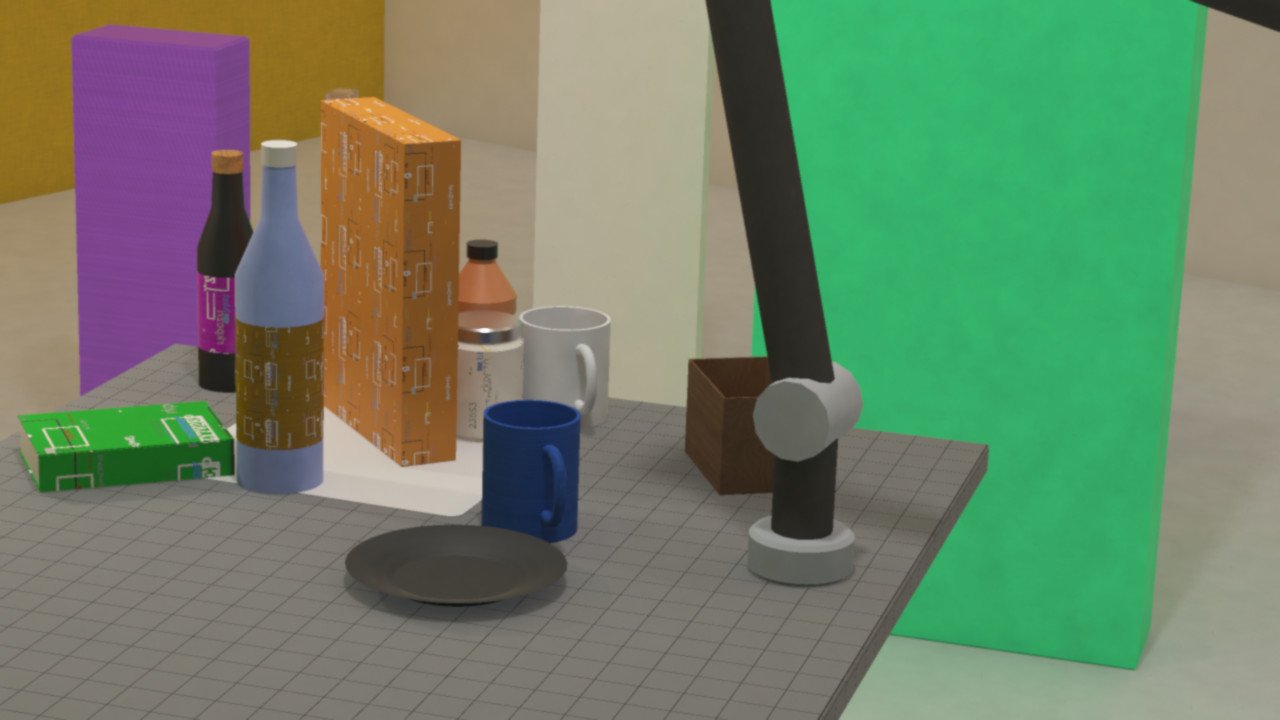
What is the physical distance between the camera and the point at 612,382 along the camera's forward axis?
4016 mm

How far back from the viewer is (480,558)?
2.203m

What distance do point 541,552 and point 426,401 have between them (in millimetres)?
279

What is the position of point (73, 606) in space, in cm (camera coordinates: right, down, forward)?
(-43.6, 19.0, 208.3)

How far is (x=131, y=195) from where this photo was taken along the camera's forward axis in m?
3.863

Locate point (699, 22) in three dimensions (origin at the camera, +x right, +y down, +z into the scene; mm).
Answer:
(84, -478, 3833)

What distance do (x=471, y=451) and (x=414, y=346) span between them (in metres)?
0.131

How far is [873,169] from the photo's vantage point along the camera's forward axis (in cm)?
352.3

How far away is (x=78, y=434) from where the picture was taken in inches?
93.56

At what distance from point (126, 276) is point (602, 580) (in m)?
1.888

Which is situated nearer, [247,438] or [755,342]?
[247,438]

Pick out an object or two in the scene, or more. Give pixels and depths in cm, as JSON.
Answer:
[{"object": "box", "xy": [391, 277], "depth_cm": 240.1}, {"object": "bottle", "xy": [219, 272], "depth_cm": 259.4}]

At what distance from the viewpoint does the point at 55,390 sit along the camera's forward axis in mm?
4632

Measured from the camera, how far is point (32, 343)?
192.97 inches

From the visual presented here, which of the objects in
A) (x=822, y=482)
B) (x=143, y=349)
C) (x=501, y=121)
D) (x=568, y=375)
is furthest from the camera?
(x=501, y=121)

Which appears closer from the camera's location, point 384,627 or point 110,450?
point 384,627

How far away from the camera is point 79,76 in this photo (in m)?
3.838

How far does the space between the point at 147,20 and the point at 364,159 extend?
3899mm
